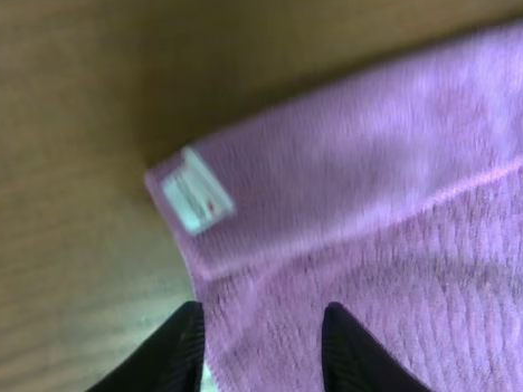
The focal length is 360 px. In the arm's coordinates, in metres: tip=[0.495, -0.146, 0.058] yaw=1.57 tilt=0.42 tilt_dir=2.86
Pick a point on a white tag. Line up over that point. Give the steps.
White tag: at (196, 194)
Going straight down, the gripper lands at: (239, 260)
Gap right in the image ≈ -0.019 m
Gap up in the image ≈ 0.029 m
Image right, in the arm's axes = (cos(yaw), sin(yaw)) = (cos(1.57), sin(1.57)) = (0.001, 1.000)
Image up, in the arm's axes = (-sin(yaw), cos(yaw)) = (-1.000, 0.001)
Move = gap right × image right + gap up × image up = -0.019 × (0.001, 1.000) + 0.029 × (-1.000, 0.001) = (-0.029, -0.019) m
New position = tip + move = (0.495, -0.146) + (-0.029, -0.019) = (0.466, -0.165) m
Length of the move = √((-0.029)² + (-0.019)²) = 0.035 m
Lined up before moving (within 0.02 m)? 0.035 ≥ 0.02, so no
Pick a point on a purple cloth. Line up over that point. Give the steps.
Purple cloth: at (419, 183)
Going straight down, the gripper lands at: (239, 260)
Gap right in the image ≈ 0.083 m
Gap up in the image ≈ 0.034 m
Image right, in the arm's axes = (cos(yaw), sin(yaw)) = (cos(1.57), sin(1.57)) = (0.001, 1.000)
Image up, in the arm's axes = (-sin(yaw), cos(yaw)) = (-1.000, 0.001)
Move = gap right × image right + gap up × image up = 0.083 × (0.001, 1.000) + 0.034 × (-1.000, 0.001) = (-0.034, 0.083) m
New position = tip + move = (0.495, -0.146) + (-0.034, 0.083) = (0.461, -0.063) m
Length of the move = √((-0.034)² + 0.083²) = 0.090 m
Lined up before moving (within 0.02 m)? 0.090 ≥ 0.02, so no
